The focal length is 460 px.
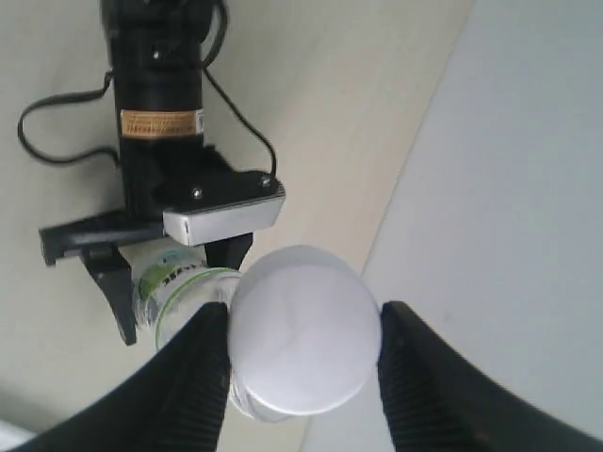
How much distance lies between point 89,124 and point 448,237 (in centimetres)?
36.0

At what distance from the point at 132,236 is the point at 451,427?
0.271 m

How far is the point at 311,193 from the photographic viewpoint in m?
0.500

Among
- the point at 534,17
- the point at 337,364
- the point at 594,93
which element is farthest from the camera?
the point at 534,17

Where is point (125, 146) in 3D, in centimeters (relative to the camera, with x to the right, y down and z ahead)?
(-11.1, -3.9, 29.7)

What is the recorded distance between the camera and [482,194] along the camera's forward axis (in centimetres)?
49.2

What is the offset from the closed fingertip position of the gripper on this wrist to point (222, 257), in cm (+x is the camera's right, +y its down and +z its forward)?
(-5.9, 0.3, 22.6)

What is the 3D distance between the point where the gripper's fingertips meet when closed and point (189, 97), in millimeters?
221

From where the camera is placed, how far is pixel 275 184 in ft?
0.941

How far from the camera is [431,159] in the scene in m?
0.576

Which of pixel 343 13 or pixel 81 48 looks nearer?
pixel 81 48

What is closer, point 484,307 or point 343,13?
point 484,307

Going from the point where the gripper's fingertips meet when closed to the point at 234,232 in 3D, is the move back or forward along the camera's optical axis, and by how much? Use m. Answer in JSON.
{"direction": "forward", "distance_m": 0.154}

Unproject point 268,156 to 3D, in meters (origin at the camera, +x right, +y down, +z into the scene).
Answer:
(-0.032, -0.051, 0.460)

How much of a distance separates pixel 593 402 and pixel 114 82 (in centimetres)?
39.3

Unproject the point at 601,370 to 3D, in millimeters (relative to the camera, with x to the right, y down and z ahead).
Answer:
(219, 118, 339)

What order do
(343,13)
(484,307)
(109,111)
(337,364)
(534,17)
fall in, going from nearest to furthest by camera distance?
1. (337,364)
2. (109,111)
3. (484,307)
4. (343,13)
5. (534,17)

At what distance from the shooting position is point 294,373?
0.083 meters

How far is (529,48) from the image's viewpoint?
551 millimetres

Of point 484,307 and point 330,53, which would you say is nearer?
point 484,307

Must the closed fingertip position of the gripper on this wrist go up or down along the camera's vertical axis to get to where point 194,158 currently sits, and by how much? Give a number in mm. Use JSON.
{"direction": "up", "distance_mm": 66}

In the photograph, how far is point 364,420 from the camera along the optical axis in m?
0.068

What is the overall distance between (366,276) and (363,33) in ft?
0.938

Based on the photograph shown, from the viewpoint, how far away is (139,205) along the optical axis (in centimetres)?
30.0

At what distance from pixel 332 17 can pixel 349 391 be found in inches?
19.54

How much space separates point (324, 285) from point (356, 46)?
48.3cm

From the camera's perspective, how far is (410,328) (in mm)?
96
